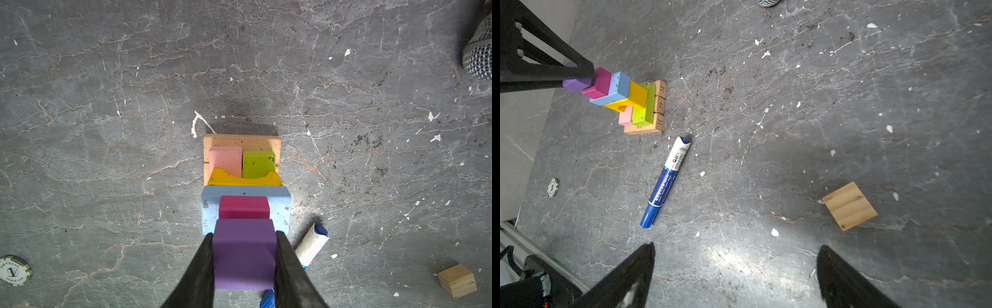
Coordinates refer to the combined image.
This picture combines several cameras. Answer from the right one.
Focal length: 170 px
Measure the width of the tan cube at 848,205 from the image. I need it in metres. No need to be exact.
0.03
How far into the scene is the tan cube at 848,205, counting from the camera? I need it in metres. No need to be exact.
0.15
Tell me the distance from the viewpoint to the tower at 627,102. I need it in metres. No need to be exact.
0.24
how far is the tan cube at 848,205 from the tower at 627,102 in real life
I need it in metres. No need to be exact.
0.28
